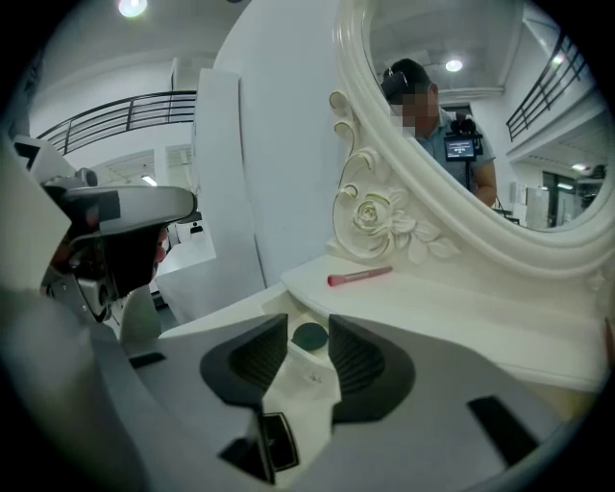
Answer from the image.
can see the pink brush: yep
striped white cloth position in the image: not found
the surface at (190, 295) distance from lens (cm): 63.9
